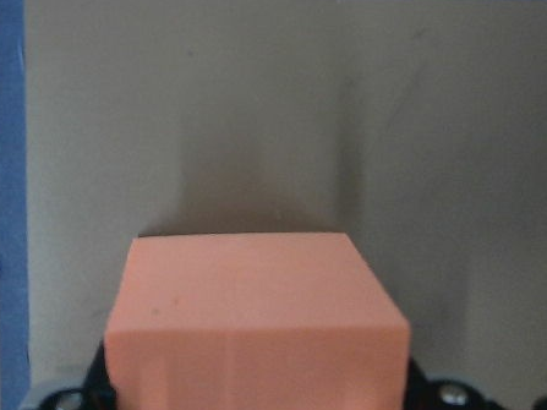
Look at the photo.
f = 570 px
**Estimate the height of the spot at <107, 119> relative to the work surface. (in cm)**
It's 0.0 centimetres up.

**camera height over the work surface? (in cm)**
The camera is at 16.4 centimetres.

